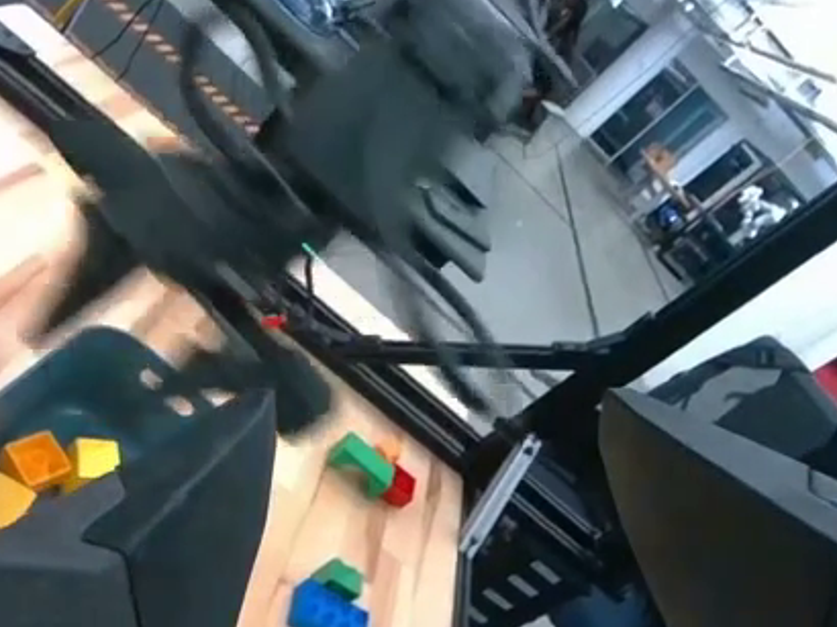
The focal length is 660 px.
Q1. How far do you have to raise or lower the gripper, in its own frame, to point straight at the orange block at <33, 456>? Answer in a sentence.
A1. For the arm to point straight at the orange block at <33, 456>, its up/down shift in the end effector's frame is 0.19 metres down.

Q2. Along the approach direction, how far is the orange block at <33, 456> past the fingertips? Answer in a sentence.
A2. The forward distance from the fingertips along the approach axis to the orange block at <33, 456> is 0.27 metres.

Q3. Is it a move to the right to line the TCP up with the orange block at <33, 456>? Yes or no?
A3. no

